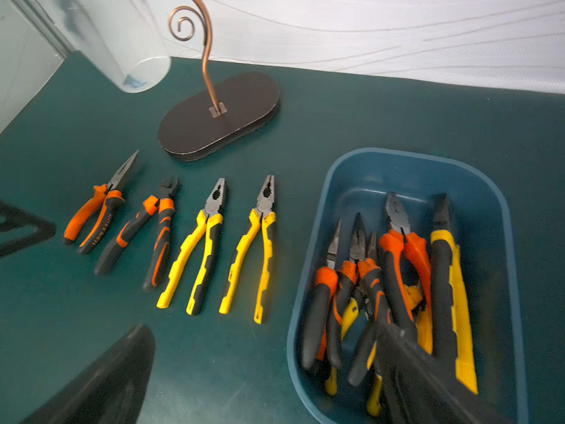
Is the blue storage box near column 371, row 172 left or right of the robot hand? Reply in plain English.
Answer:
From the hand's current position, the blue storage box near column 371, row 172 is to the right.
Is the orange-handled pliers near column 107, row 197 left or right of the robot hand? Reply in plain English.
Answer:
From the hand's current position, the orange-handled pliers near column 107, row 197 is to the left.
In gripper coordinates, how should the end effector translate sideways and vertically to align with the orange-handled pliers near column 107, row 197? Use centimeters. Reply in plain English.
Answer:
The sideways and vertical offset from the gripper's axis to the orange-handled pliers near column 107, row 197 is 23.7 cm to the left and 6.4 cm down.
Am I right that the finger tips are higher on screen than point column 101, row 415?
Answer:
Yes.
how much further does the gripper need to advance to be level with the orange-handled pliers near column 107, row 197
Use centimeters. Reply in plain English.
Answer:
Along the tool axis, the orange-handled pliers near column 107, row 197 sits beyond the tool tip by 27.0 cm.
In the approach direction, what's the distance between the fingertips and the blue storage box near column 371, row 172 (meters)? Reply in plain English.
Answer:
The forward offset of the blue storage box near column 371, row 172 from the gripper's fingertips along the approach axis is 0.220 m.
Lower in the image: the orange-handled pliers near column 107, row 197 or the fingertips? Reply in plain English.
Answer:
The fingertips are lower in the image.
